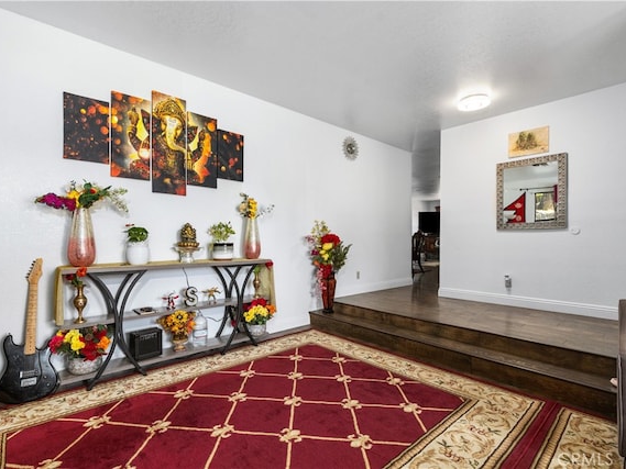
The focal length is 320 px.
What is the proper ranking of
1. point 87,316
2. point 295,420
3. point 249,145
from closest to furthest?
point 295,420 < point 87,316 < point 249,145

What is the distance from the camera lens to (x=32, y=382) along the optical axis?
7.05 feet

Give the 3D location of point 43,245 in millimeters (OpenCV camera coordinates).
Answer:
(-2060, 84, 2367)

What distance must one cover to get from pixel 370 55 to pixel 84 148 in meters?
2.53

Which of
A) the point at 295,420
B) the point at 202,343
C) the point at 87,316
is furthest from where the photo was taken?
the point at 202,343

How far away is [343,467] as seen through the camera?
1.60 meters

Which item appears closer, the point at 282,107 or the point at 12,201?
the point at 12,201

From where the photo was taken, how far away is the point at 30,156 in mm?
2314

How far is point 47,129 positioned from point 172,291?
165cm

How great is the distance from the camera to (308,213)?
170 inches

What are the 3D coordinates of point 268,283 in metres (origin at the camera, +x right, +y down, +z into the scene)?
(-0.49, 0.55, 3.52)

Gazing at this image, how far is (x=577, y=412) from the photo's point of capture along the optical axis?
217 centimetres

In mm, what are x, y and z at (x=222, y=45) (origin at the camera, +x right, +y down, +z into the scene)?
(-763, -1592, 2666)

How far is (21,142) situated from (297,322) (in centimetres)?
324

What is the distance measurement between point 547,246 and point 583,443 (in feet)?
8.74

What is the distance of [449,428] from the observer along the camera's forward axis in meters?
1.95

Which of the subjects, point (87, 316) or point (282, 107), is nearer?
point (87, 316)

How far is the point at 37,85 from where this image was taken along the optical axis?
92.2 inches

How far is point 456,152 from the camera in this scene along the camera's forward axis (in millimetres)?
4691

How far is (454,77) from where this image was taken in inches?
127

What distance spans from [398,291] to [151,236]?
12.3 ft

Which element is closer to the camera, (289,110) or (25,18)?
(25,18)

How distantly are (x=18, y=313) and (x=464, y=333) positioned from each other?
3.72 metres
